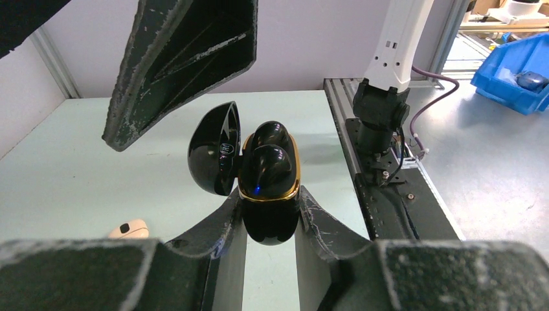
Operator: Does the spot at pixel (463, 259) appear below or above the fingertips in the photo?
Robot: Below.
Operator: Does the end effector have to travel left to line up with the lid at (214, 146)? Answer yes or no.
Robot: Yes.
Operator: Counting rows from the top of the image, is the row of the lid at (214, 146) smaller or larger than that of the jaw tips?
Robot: Smaller.
